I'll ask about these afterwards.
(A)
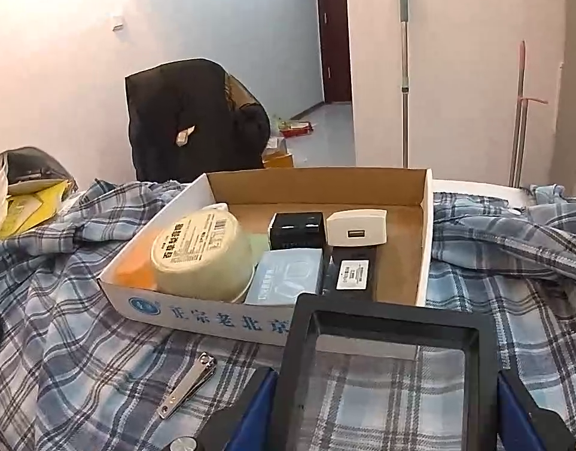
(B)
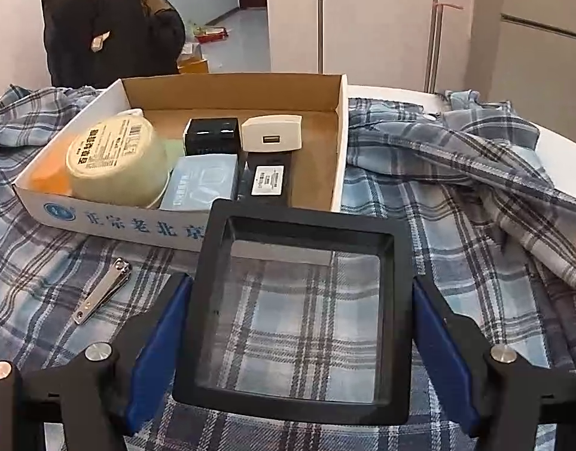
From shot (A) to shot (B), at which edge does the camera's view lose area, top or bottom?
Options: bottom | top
top
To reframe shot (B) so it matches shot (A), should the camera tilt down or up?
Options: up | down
up
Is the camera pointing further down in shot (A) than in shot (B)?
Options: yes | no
no
